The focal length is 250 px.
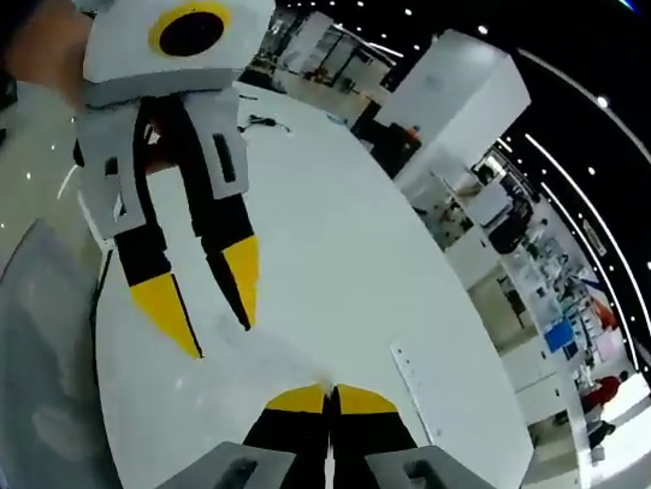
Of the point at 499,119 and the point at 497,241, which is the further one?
the point at 499,119

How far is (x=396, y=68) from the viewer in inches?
113.68

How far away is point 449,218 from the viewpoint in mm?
3403

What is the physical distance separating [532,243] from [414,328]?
19.318ft

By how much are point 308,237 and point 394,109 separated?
9.681ft

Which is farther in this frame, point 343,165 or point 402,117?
point 402,117

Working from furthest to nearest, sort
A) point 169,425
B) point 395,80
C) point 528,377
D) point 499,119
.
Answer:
point 395,80
point 499,119
point 528,377
point 169,425

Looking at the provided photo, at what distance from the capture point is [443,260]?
1.030 metres

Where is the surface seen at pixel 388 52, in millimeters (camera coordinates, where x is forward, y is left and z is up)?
(4492, -1392, 4452)

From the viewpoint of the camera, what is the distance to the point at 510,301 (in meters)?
3.829

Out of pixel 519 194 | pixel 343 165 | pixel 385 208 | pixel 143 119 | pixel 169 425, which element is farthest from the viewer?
pixel 519 194

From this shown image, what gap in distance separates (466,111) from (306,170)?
235.7 cm

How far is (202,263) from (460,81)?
3068 millimetres

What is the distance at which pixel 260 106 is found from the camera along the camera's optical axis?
3.689 feet

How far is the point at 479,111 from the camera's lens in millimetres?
2197

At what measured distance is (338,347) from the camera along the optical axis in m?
0.469

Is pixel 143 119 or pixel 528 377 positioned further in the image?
pixel 528 377

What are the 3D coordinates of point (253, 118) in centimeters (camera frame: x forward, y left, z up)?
(95.1, 30.3, 53.4)

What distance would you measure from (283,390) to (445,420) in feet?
1.399

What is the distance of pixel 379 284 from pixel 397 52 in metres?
6.006

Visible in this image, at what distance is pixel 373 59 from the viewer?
15.502 ft

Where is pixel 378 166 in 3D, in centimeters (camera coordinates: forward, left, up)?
(137.8, -29.7, 44.4)

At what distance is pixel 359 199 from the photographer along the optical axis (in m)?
0.947
